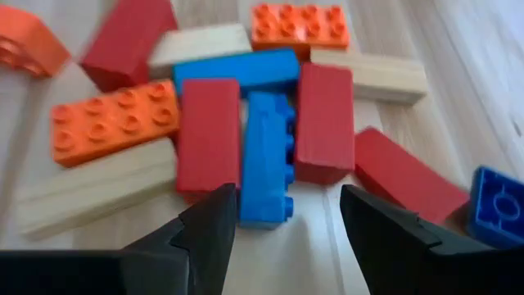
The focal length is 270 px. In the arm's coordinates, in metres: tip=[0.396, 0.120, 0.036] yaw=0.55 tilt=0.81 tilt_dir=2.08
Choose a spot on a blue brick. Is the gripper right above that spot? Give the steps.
Blue brick: pixel (268, 156)
Spot straight below the gripper: (289, 199)
Error right in the picture ≈ -0.009 m
Error up in the picture ≈ 0.020 m
Picture right, in the arm's axes = (cos(yaw), sin(yaw)) = (cos(0.55), sin(0.55)) = (0.853, 0.523)
Picture up, in the arm's axes = (-sin(yaw), cos(yaw)) = (-0.523, 0.853)
Move = error right × picture right + error up × picture up = -0.009 × (0.853, 0.523) + 0.020 × (-0.523, 0.853) = (-0.018, 0.012) m
Goal = tip + move = (0.396, 0.120) + (-0.018, 0.012) = (0.378, 0.132) m
Distance to move = √((-0.018)² + 0.012²) = 0.022 m
Lined up (within 0.02 m)? 0.022 ≥ 0.02, so no
